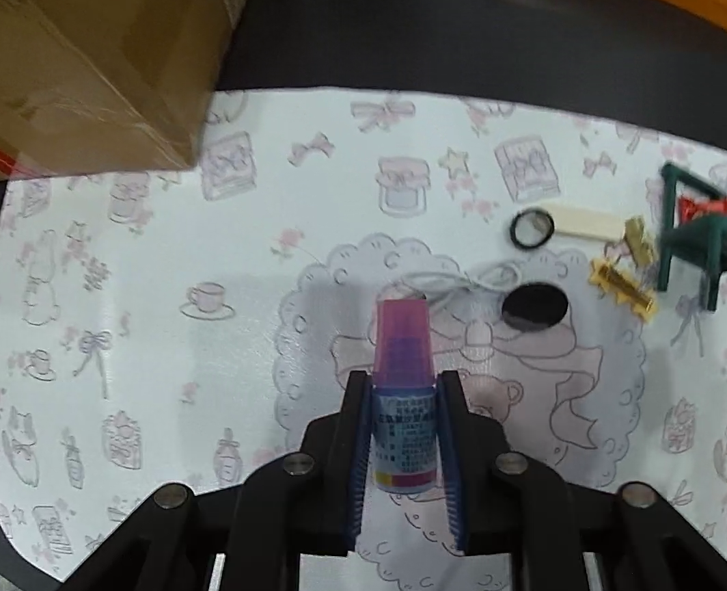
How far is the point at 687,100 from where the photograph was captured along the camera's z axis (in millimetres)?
220

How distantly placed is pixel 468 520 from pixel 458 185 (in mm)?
194

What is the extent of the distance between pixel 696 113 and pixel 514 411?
25.9 cm

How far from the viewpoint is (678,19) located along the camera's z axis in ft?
0.756

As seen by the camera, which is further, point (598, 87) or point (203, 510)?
point (598, 87)

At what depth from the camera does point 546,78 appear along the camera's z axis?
0.759ft

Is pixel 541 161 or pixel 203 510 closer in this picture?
pixel 203 510

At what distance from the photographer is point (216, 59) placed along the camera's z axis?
0.718 ft

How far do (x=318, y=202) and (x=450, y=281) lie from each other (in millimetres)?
85

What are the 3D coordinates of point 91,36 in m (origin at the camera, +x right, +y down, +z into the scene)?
(-0.109, -0.097, 0.114)

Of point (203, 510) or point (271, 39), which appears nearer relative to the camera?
point (203, 510)

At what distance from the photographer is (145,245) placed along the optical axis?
239 millimetres

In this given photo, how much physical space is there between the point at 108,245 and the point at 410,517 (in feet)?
0.817

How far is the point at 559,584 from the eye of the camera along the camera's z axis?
0.046 metres

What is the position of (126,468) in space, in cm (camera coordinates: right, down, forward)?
(-15.5, 11.2, 22.4)

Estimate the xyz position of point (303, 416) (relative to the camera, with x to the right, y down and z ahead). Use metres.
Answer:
(-0.033, 0.065, 0.219)

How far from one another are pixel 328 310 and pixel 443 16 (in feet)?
0.709

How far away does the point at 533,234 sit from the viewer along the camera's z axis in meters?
0.219

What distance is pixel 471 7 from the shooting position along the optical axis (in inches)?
9.59

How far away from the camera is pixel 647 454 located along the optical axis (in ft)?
0.645

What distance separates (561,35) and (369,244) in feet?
0.688
